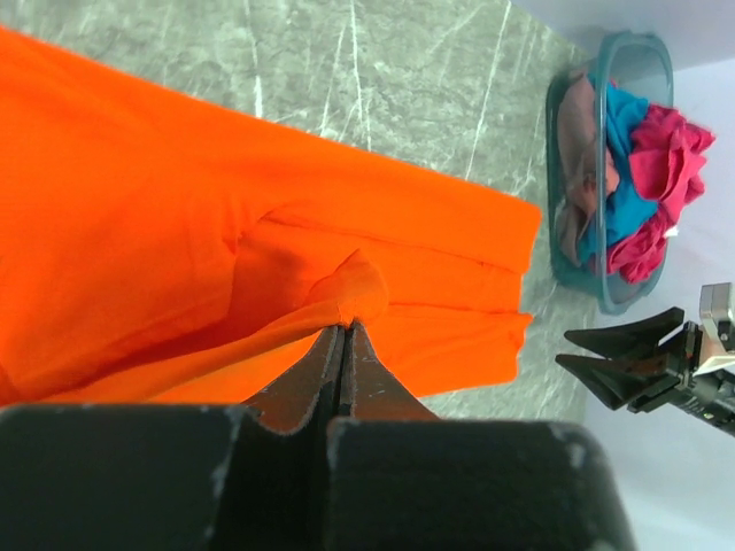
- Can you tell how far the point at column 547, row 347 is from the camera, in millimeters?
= 668
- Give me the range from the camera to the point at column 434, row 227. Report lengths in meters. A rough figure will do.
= 0.46
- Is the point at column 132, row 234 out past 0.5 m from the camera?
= No.
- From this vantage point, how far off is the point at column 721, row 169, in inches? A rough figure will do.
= 26
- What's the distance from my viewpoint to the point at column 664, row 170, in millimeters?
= 511
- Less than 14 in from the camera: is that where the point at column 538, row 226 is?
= No.
